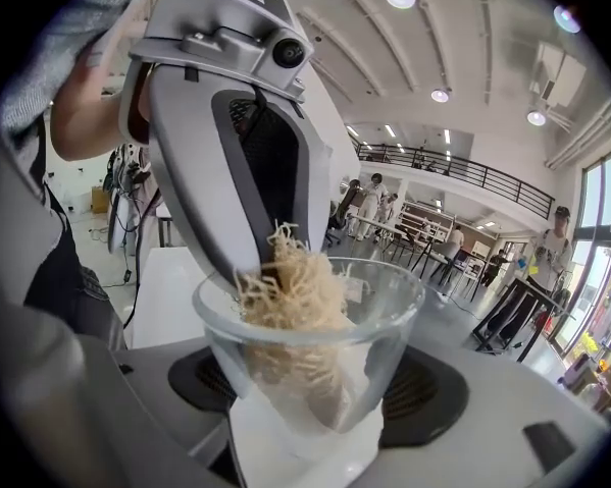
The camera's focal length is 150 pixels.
Operator: whats closer to the camera the spot at [422, 278] or the spot at [349, 111]
Robot: The spot at [422, 278].
Operator: Tell me how far into the scene the spot at [434, 329] sits, measured from the camera.
Robot: 1.01 meters.
Operator: Estimate the distance between the camera and the spot at [358, 234].
Robot: 3.70 meters.
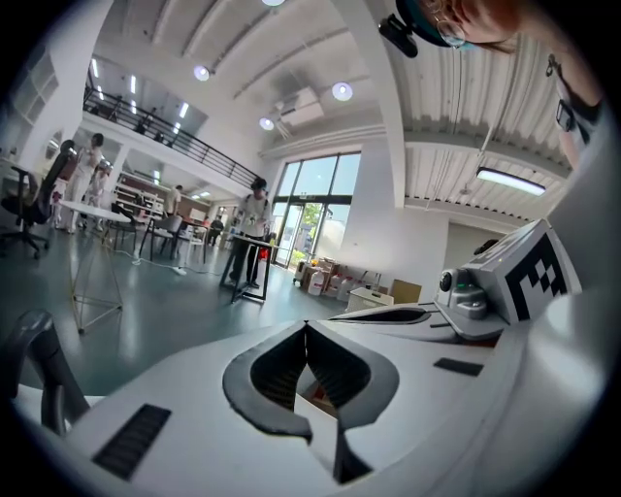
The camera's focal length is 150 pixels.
Operator: whats closer to the camera the spot at [338, 236] or the spot at [396, 260]
Robot: The spot at [396, 260].
Operator: Tell me how far into the scene the spot at [262, 314] sits, measured from the camera.
Robot: 1.49 meters.
Operator: Estimate the distance between the camera and the spot at [396, 225].
Robot: 3.12 meters.
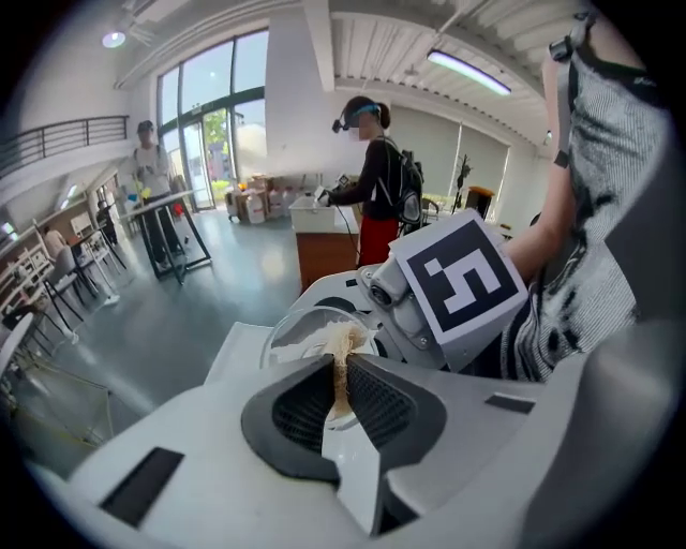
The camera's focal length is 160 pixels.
Operator: whats closer to the camera the spot at [316, 136] or the spot at [447, 202]
Robot: The spot at [316, 136].
Operator: Tell me how far into the scene the spot at [444, 195] sits, measured from the camera.
Robot: 3.33 meters.
Operator: Estimate the distance between the camera and the spot at [398, 137].
Robot: 2.67 meters.
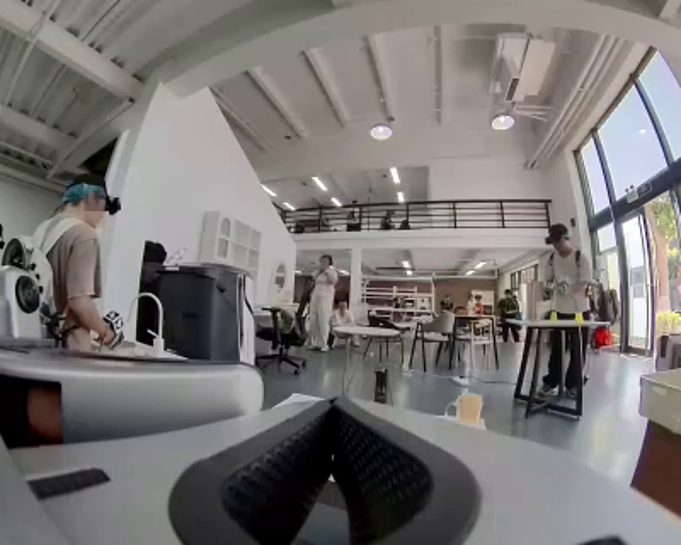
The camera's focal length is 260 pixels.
Operator: whats closer to the camera the spot at [387, 159] or the spot at [513, 92]
Robot: The spot at [513, 92].
Operator: Tell me how far into the scene the spot at [305, 166] sits, measured from the camera.
Robot: 7.55 meters.
Operator: Estimate the distance between the camera and the spot at [293, 111].
Robot: 6.40 meters.
